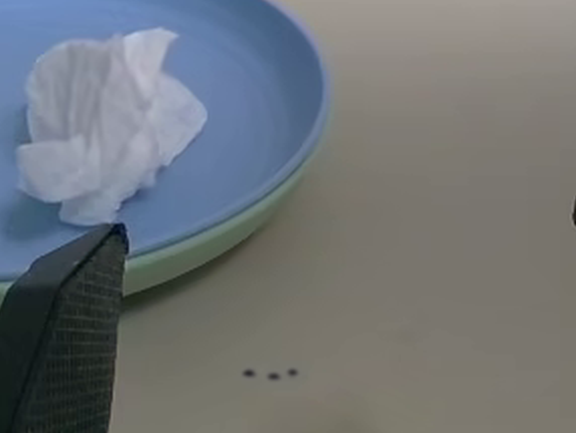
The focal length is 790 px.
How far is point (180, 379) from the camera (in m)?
0.21
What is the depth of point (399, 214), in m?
0.28
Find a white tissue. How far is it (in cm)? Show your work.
Pixel: (111, 119)
Edges: (97, 41), (121, 202)
Size in the image = √((121 − 97)² + (202 − 41)²) = 163 px
Real size ≈ 4.9 cm
Distance from the camera = focal length × real size / size in the image = 790 × 4.9 / 163 = 23.7 cm
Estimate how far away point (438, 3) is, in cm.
42.0
